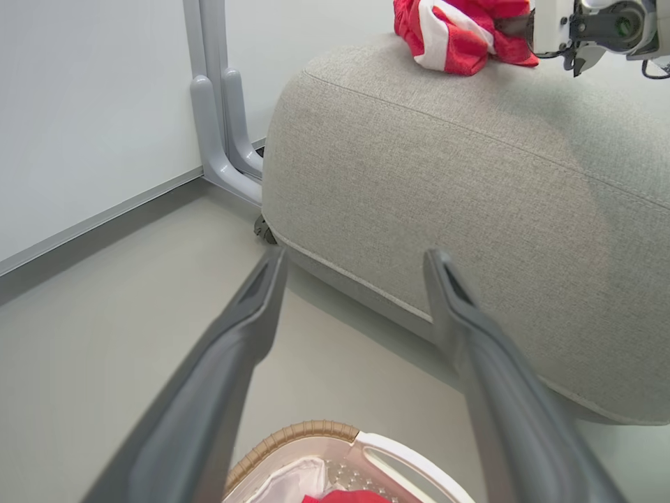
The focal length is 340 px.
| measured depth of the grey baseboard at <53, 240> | 51.2 centimeters |
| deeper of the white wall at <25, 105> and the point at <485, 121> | the white wall at <25, 105> |
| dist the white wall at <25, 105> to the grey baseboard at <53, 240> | 19.6 centimeters |
